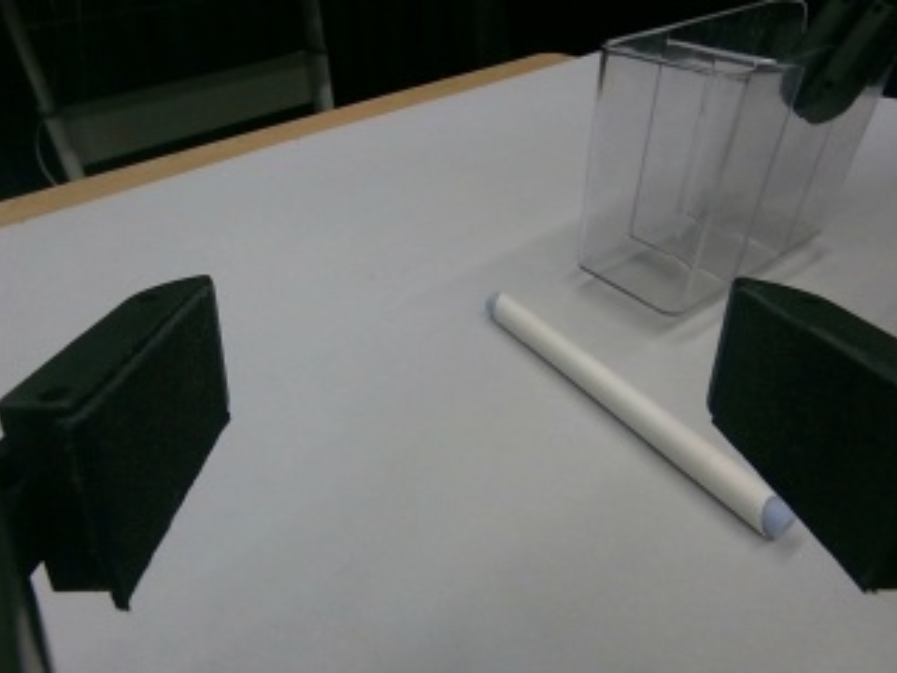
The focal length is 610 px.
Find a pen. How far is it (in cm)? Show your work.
Pixel: (634, 410)
Opposite edges: (496, 294), (786, 528)
Size in the image = √((786 − 496)² + (528 − 294)²) = 373 px
Actual size ≈ 14.3 cm
Distance = focal length × actual size / size in the image = 610 × 14.3 / 373 = 23.4 cm
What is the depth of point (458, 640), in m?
0.169
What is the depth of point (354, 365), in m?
0.264
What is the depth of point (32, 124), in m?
1.554
